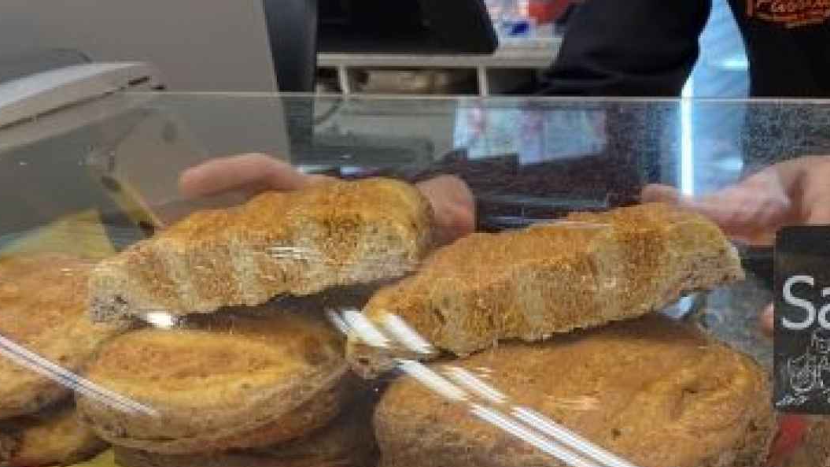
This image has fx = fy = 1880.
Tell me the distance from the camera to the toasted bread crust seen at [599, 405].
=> around 1.05 meters
